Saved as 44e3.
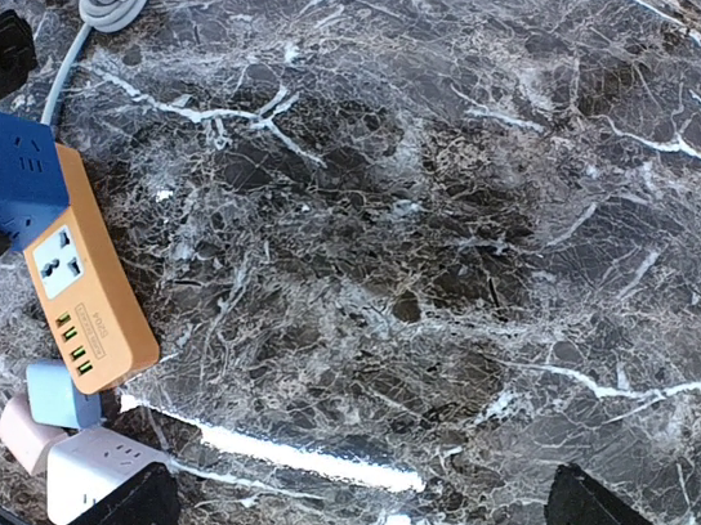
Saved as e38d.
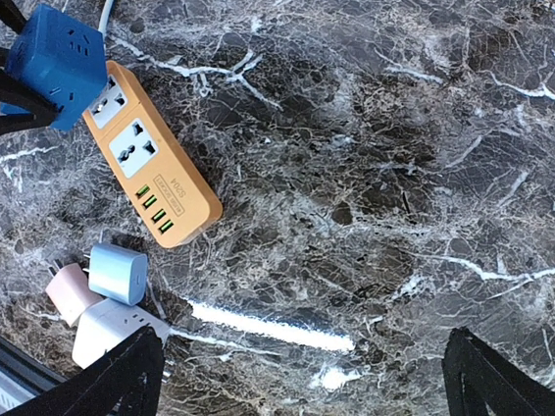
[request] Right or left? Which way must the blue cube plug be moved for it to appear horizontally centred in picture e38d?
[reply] right
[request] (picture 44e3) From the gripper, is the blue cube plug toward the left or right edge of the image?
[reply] left
